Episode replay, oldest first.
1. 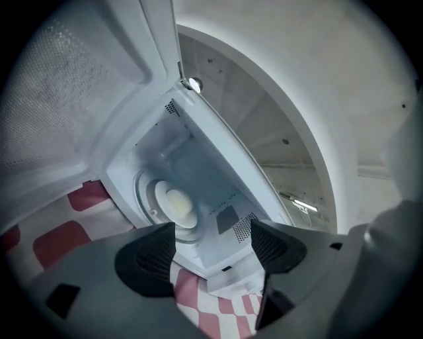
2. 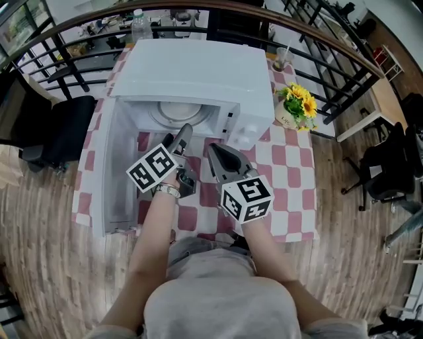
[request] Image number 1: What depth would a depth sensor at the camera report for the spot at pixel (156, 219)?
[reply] 6.8 inches
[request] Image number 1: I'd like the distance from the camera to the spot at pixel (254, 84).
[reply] 77.1 inches
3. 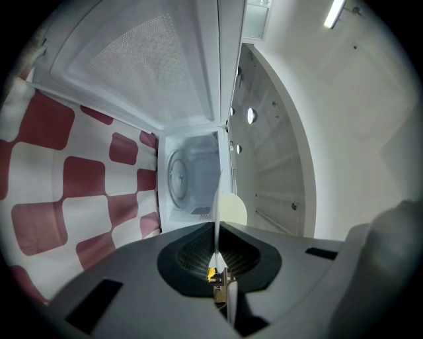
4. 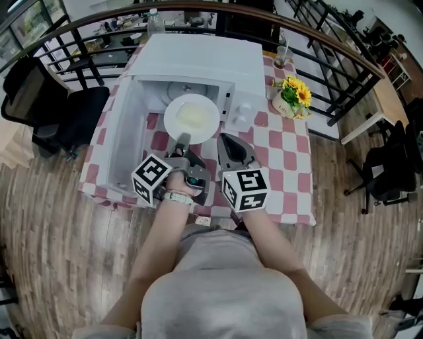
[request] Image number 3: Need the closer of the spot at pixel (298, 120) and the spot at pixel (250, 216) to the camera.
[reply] the spot at pixel (298, 120)
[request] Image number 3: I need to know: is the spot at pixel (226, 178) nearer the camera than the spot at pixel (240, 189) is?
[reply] yep
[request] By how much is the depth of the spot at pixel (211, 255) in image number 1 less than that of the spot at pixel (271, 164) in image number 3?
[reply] 130.8 inches
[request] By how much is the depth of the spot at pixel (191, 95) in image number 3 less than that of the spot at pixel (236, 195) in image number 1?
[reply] 8.5 inches
